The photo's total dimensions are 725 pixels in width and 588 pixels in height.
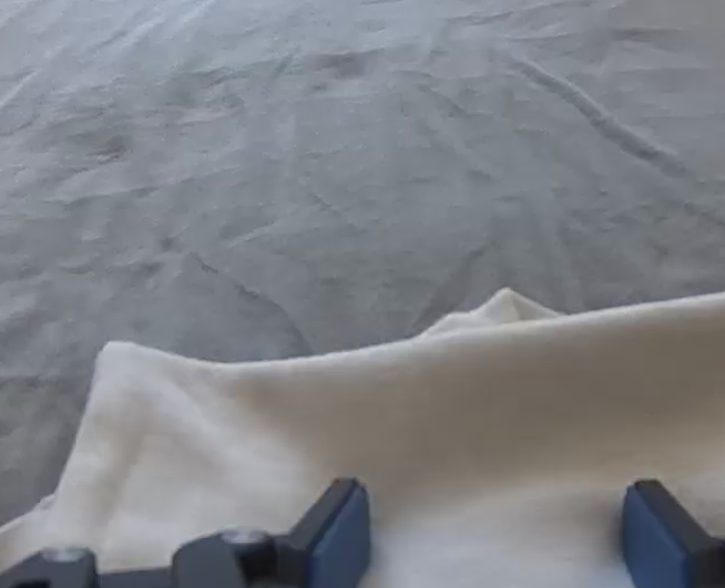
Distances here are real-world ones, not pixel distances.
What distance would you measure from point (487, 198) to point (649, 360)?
126mm

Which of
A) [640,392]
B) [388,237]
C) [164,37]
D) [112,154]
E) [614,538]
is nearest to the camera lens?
[614,538]

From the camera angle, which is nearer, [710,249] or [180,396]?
[180,396]

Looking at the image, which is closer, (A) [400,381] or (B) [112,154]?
(A) [400,381]

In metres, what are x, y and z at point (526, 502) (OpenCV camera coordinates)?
(0.030, 0.039, 0.150)

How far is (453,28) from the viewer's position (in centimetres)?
44.6

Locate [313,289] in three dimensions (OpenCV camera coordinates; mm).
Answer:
(-15, -1, 243)

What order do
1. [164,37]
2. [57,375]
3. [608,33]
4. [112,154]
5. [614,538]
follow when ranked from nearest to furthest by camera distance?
[614,538]
[57,375]
[112,154]
[608,33]
[164,37]

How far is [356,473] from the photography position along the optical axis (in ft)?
0.51

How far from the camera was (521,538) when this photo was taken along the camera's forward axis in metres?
0.14

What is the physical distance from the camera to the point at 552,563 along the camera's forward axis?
138 mm

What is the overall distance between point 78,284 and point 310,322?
0.09m

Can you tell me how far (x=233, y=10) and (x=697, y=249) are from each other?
0.38m

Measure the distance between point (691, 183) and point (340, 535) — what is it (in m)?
0.21

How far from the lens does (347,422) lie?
161 millimetres

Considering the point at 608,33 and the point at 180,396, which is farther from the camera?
the point at 608,33

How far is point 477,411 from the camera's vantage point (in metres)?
0.16

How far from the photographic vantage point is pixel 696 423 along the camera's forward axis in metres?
0.16

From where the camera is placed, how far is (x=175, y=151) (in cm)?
33.9

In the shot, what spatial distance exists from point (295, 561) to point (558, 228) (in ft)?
0.57

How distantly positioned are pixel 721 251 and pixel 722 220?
2.0 cm

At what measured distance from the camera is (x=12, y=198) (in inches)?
12.49

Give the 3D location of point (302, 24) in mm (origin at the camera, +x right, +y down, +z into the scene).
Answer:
(-39, -160, 477)
